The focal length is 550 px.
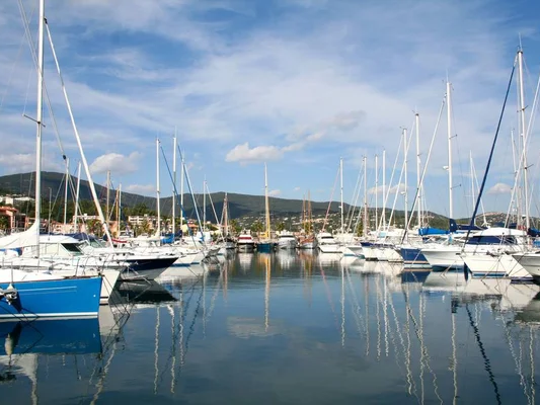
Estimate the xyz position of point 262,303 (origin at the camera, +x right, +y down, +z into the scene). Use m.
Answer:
(-0.32, 4.60, 24.95)

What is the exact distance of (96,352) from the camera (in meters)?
15.0

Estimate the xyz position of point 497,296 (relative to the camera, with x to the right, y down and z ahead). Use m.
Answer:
(11.05, 4.54, 26.48)

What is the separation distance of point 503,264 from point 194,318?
75.3ft

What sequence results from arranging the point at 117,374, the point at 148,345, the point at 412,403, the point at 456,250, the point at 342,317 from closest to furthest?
the point at 412,403 → the point at 117,374 → the point at 148,345 → the point at 342,317 → the point at 456,250

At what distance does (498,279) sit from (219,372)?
1025 inches

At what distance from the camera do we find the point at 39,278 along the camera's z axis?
63.1ft

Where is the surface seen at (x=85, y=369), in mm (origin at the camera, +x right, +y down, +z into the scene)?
(-4541, 4106, 13489)

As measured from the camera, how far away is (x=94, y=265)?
22.7m

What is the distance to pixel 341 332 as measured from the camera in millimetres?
17712

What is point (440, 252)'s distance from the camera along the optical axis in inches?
1628

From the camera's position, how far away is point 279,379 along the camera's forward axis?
1244 centimetres

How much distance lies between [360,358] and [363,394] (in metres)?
2.90

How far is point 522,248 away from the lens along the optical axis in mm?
32239

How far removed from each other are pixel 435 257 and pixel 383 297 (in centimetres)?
1672

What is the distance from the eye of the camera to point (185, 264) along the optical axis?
4733cm

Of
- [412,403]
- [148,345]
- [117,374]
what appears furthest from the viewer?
[148,345]

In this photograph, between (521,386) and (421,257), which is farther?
(421,257)

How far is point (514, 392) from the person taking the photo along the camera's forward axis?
11407 mm

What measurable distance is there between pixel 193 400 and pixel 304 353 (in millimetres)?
4478

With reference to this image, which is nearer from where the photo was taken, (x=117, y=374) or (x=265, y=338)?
(x=117, y=374)

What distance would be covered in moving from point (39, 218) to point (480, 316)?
1768 centimetres

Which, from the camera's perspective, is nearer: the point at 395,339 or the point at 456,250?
the point at 395,339
